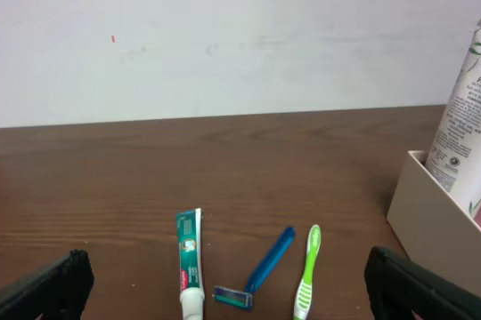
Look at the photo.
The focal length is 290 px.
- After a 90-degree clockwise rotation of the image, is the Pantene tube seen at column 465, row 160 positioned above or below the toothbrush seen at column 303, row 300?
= below
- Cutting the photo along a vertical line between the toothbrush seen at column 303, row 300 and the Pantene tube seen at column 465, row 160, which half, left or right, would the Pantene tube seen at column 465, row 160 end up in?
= right
